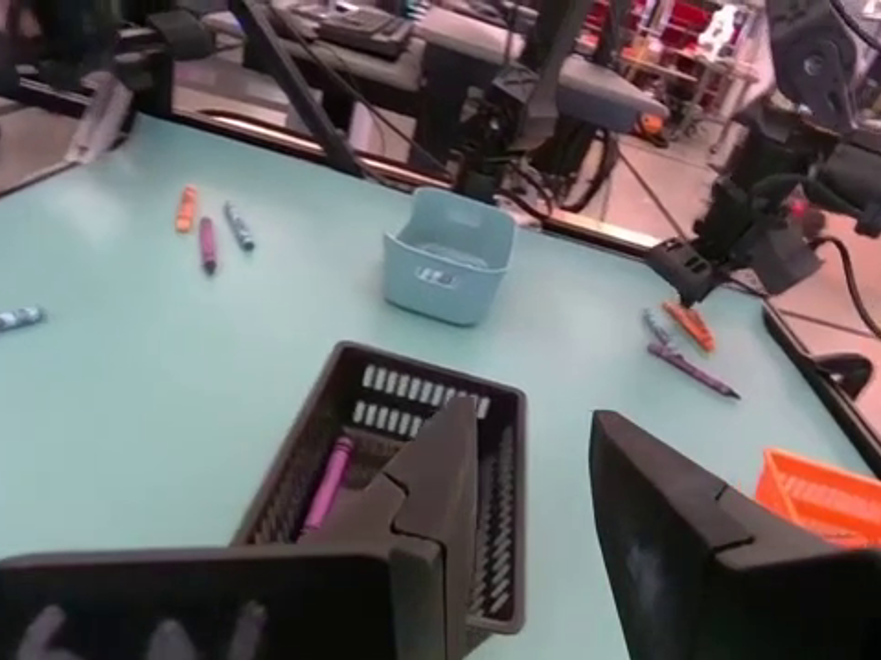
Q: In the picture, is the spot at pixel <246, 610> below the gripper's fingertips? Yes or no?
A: Yes.
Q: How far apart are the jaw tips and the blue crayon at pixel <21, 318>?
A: 14.5 inches.
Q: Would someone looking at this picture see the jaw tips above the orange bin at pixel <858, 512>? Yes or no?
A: Yes.
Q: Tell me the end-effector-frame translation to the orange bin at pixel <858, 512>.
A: 8.8 inches to the right; 7.1 inches down; 8.4 inches forward.
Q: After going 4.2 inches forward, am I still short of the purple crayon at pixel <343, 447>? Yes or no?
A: Yes.
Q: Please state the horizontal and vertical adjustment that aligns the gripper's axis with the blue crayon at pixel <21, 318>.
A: 11.1 inches to the left; 2.3 inches down.
